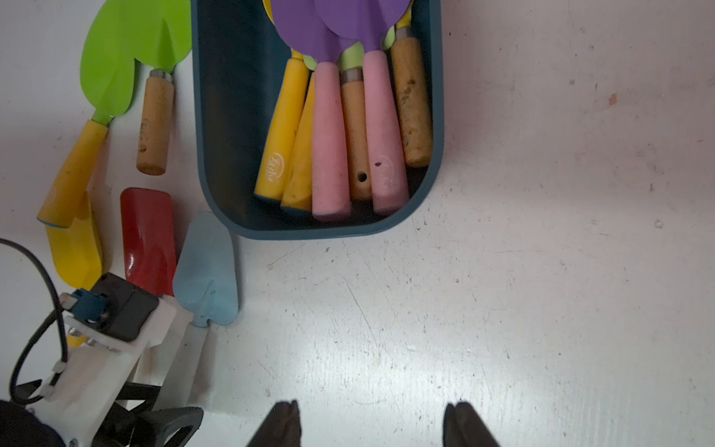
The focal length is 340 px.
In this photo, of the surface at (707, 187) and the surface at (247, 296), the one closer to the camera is the surface at (707, 187).
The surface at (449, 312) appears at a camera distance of 9.6 inches.
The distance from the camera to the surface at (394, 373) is 10.2 inches.
